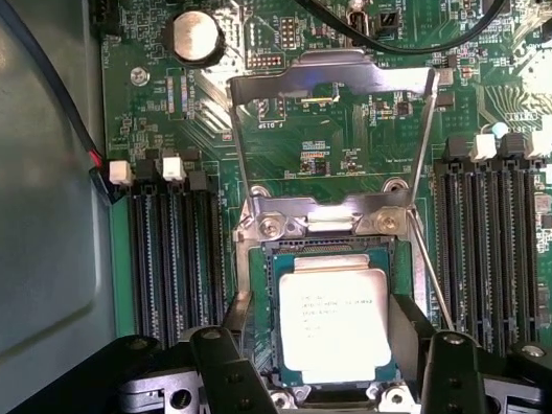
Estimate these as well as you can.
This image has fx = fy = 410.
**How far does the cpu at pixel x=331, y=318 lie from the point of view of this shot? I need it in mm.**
Around 156 mm.

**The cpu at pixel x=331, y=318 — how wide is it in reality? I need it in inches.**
1.7 in wide.

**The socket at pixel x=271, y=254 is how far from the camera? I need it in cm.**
I'd estimate 16.7 cm.

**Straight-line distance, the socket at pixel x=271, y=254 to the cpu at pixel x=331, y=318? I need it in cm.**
roughly 3.4 cm

